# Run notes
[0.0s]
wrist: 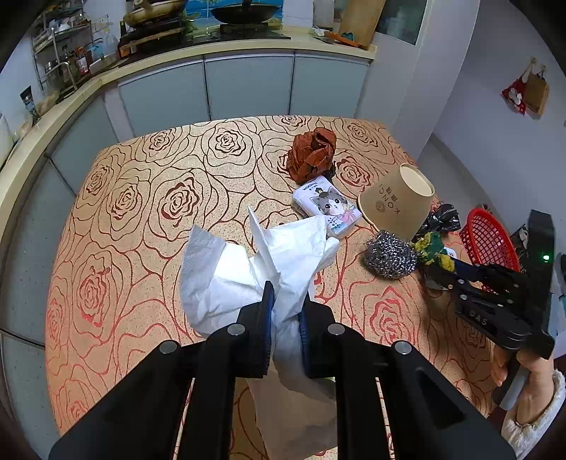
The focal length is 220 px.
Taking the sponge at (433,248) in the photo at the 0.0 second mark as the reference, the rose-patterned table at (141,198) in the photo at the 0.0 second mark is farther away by 2.3 in.
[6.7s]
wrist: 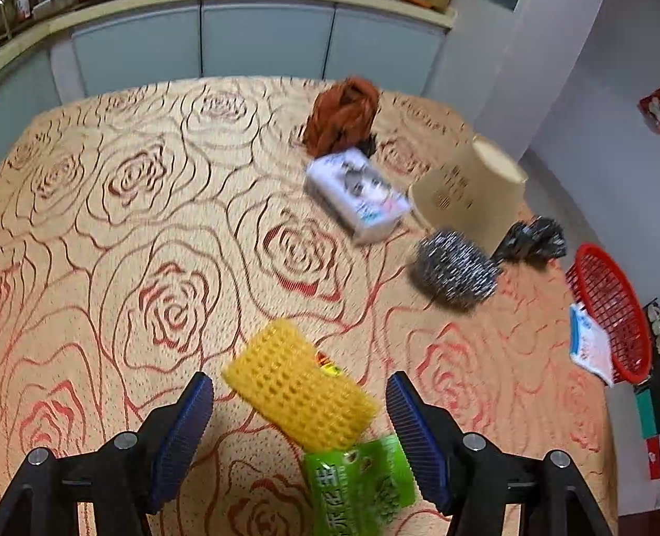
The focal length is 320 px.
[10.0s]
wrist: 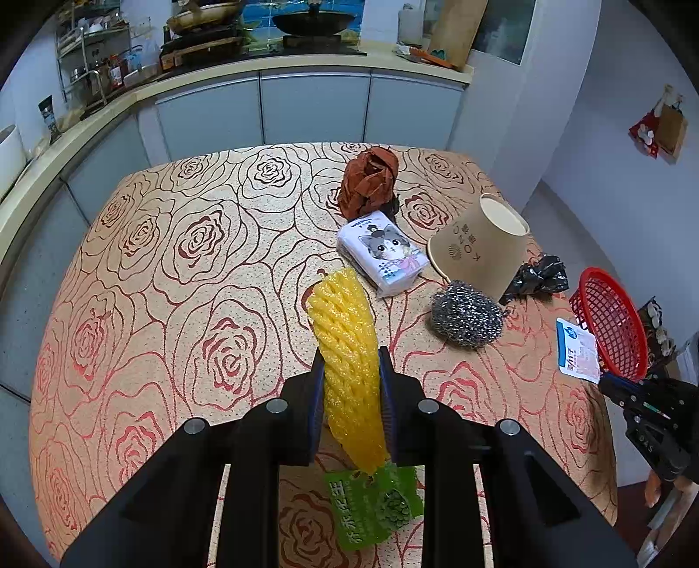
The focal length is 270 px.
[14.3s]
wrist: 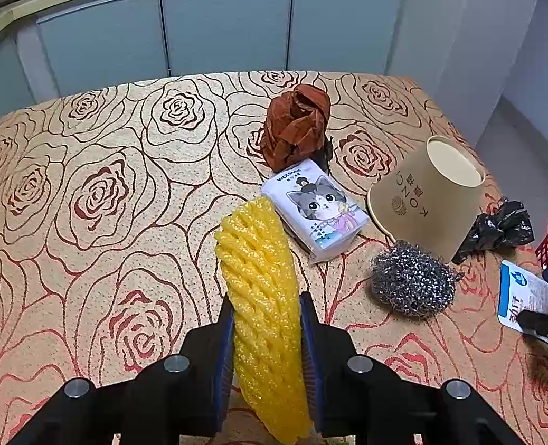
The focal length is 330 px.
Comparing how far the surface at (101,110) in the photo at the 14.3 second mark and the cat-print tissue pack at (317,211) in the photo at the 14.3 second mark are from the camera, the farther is the surface at (101,110) in the photo at the 14.3 second mark.
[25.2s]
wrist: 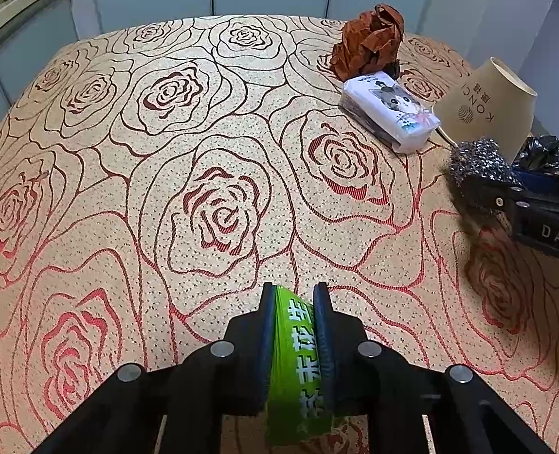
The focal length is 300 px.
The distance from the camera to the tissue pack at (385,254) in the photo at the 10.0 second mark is 8.8 in.
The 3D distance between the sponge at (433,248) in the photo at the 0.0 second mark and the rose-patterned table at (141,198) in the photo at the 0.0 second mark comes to 15.3 in.
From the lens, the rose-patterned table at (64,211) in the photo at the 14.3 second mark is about 10.0 in away.
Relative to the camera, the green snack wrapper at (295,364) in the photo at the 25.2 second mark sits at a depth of 3.5 in.
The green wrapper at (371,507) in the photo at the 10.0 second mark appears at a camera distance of 4.9 in.
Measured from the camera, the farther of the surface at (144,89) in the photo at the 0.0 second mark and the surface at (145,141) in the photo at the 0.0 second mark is the surface at (144,89) in the photo at the 0.0 second mark.
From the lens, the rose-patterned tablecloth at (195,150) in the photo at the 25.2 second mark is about 7.9 in away.
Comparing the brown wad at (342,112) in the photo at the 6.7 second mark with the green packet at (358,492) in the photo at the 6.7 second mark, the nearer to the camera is the green packet.
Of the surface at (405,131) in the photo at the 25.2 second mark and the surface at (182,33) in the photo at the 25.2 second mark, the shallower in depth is the surface at (405,131) in the photo at the 25.2 second mark.
